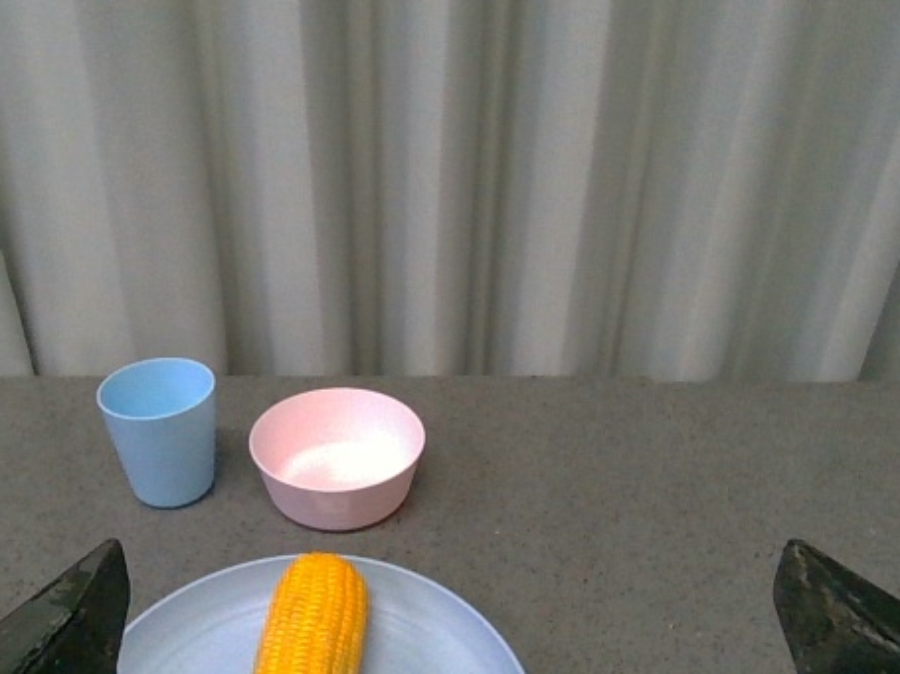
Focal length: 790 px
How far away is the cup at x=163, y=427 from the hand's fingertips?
16.7 in
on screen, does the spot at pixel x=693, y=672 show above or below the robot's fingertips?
below
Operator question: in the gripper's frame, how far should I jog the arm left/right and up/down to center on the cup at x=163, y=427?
left 5.6 in, down 8.1 in
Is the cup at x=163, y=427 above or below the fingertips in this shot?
above
